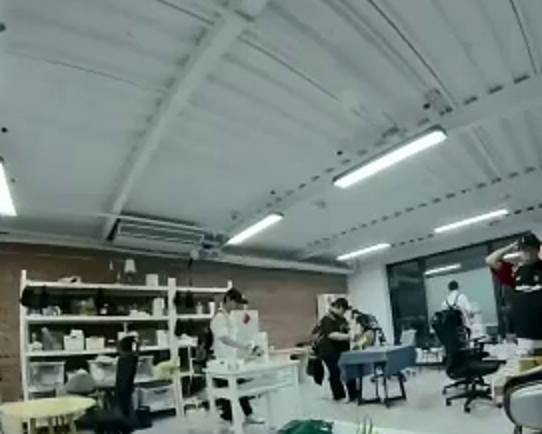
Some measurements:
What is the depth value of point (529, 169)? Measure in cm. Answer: around 305.1 cm
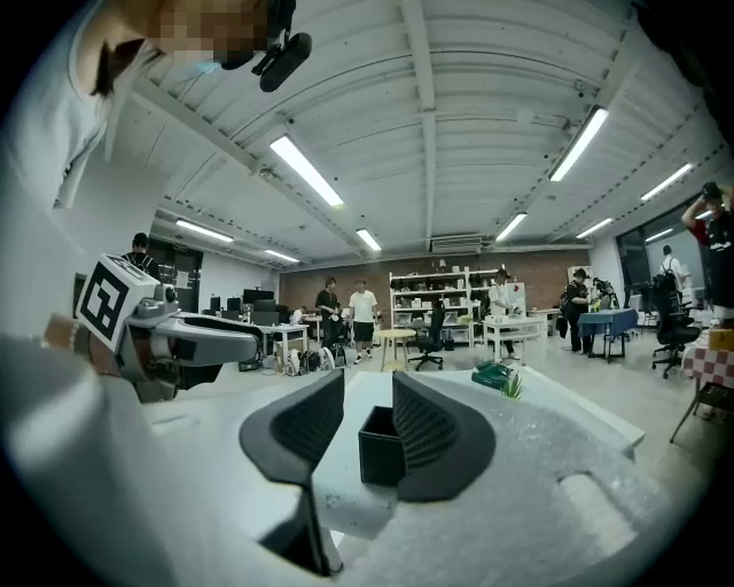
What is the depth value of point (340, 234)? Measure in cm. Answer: around 380.9 cm
